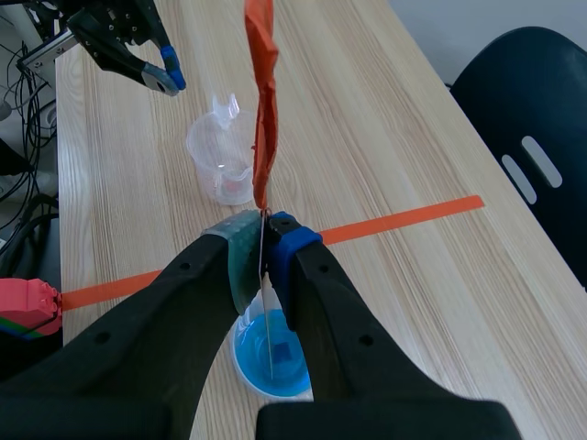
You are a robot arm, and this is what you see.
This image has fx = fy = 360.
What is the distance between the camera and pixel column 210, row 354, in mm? 95 millimeters or so.
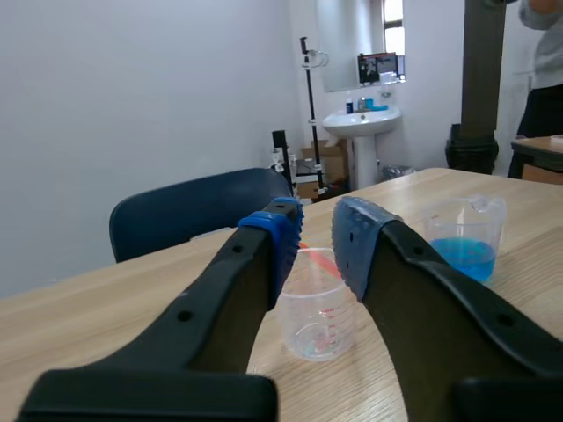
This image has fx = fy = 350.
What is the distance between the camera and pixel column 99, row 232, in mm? 1623 millimeters or so.
